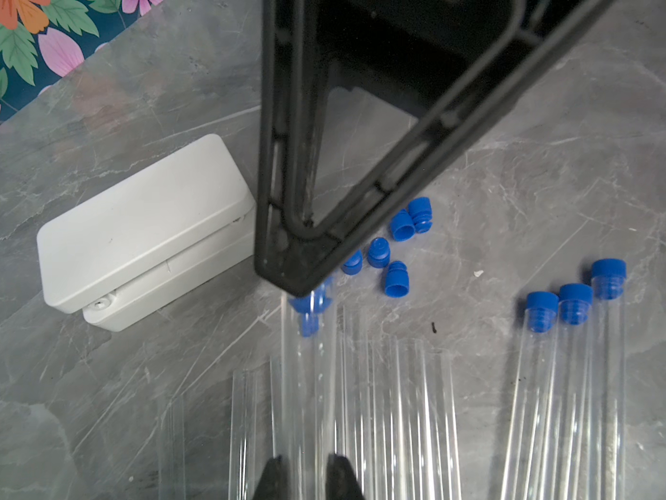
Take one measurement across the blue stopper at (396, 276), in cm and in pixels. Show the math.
Actual size ≈ 2.3 cm
Edges: (396, 261), (396, 297)
Size in the image = 297 - 261 = 36 px
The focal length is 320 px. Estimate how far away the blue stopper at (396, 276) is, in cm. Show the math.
Distance from the camera = focal length × actual size / size in the image = 320 × 2.3 / 36 = 20.4 cm
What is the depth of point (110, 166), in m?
0.310
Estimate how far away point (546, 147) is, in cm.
23.9
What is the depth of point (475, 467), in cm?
17.6
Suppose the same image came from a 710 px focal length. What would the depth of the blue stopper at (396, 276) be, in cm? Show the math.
Distance from the camera = focal length × actual size / size in the image = 710 × 2.3 / 36 = 45.4 cm
